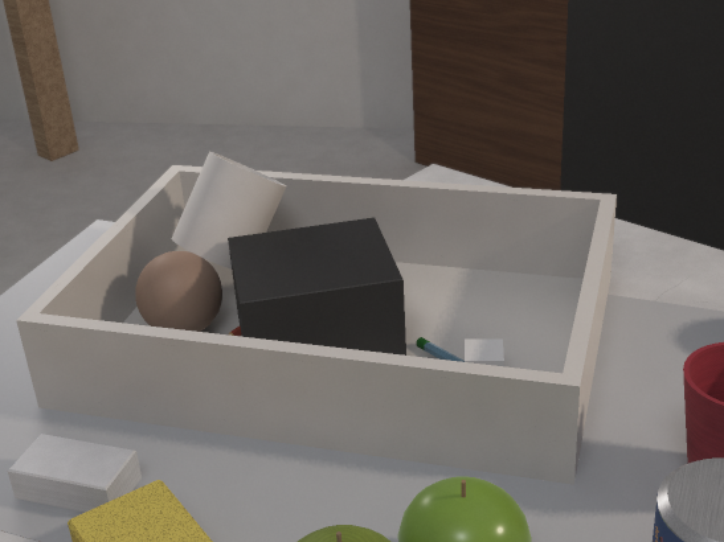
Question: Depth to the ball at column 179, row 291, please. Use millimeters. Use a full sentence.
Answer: From where the picture was taken, the ball at column 179, row 291 is about 801 mm away.

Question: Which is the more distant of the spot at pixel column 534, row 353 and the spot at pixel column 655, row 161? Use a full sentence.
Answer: Of the spot at pixel column 534, row 353 and the spot at pixel column 655, row 161, the more distant from the viewpoint is the spot at pixel column 655, row 161.

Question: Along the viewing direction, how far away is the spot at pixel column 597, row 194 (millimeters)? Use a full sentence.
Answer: The spot at pixel column 597, row 194 lies at roughly 854 mm from the camera.

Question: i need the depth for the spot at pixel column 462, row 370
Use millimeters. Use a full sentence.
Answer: Along the camera's viewing axis, the spot at pixel column 462, row 370 is 658 mm out.

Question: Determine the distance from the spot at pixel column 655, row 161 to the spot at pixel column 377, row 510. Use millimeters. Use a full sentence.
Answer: The actual distance between the spot at pixel column 655, row 161 and the spot at pixel column 377, row 510 is close to 708 mm.

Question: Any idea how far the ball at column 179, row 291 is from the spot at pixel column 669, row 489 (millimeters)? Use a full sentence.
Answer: The direct distance between the ball at column 179, row 291 and the spot at pixel column 669, row 489 works out to 423 mm.

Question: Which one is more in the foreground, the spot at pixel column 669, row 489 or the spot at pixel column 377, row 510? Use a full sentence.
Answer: Looking at the spot at pixel column 669, row 489 and the spot at pixel column 377, row 510, the camera sits closer to the spot at pixel column 669, row 489.

